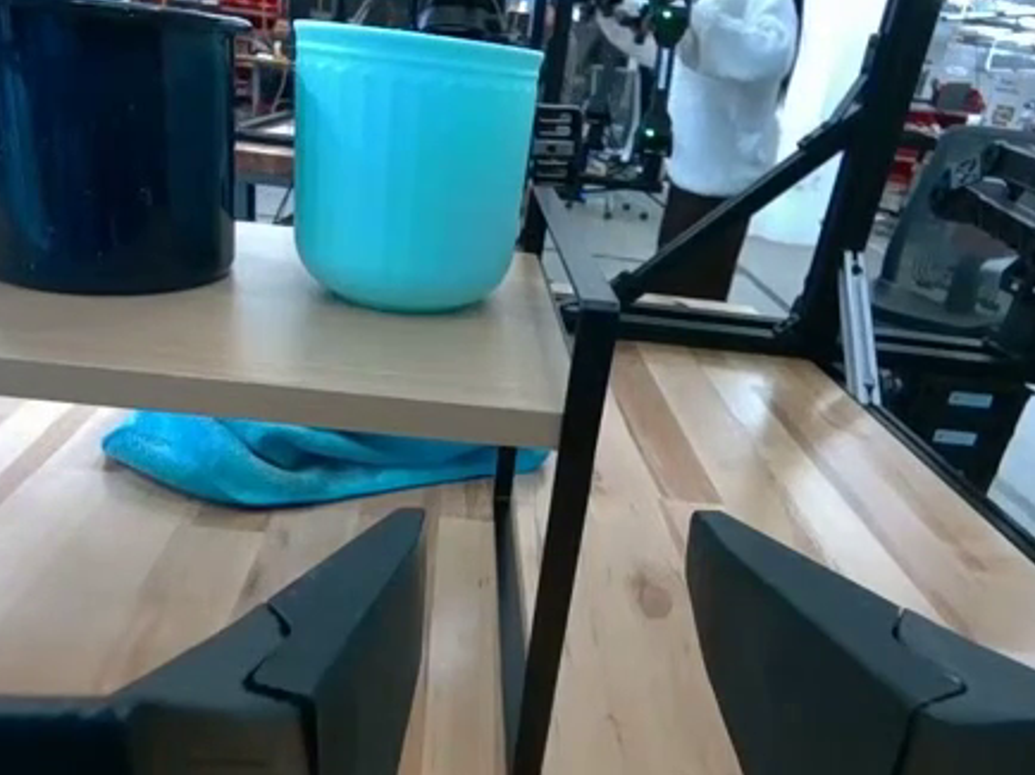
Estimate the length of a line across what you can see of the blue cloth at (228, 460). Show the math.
True size ≈ 19.3 cm
Edges: (103, 447), (435, 483)
Size in the image = √((435 - 103)² + (483 - 447)²) = 334 px
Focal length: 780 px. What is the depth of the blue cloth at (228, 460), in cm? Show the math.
Depth = focal length · true size / size in the image = 780 · 19.3 / 334 = 45.1 cm
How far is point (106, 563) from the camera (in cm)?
36.6
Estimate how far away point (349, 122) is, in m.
0.25
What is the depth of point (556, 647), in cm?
25.3
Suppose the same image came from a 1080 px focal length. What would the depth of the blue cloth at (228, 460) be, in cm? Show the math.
Depth = focal length · true size / size in the image = 1080 · 19.3 / 334 = 62.4 cm
